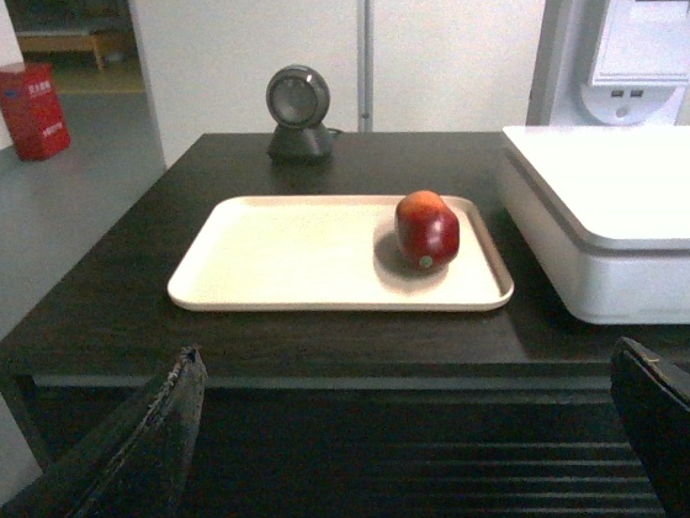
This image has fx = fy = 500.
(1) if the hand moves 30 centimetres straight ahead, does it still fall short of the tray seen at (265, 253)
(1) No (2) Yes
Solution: (2)
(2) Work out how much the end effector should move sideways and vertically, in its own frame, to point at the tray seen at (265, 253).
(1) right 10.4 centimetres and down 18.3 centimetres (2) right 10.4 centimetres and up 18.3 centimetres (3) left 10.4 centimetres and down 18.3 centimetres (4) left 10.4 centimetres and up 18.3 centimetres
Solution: (3)
